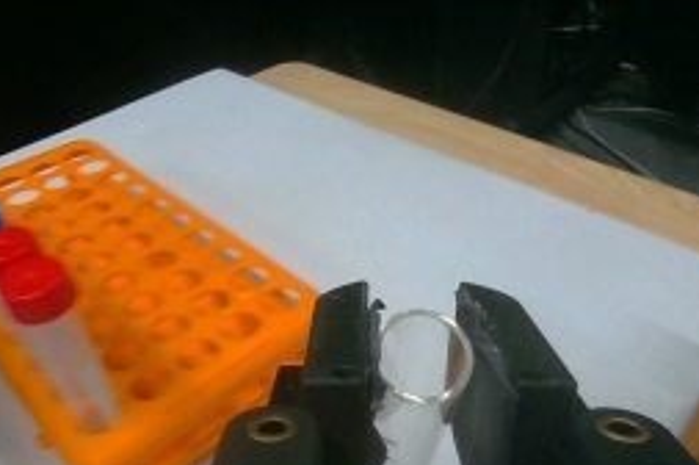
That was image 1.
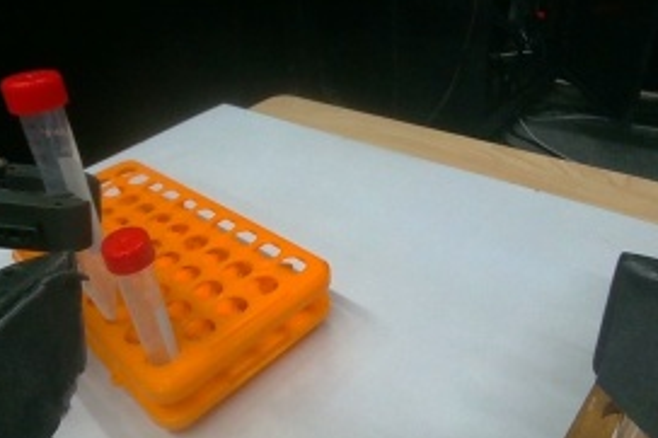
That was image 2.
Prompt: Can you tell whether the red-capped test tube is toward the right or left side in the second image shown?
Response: left

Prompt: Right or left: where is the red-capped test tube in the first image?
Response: left

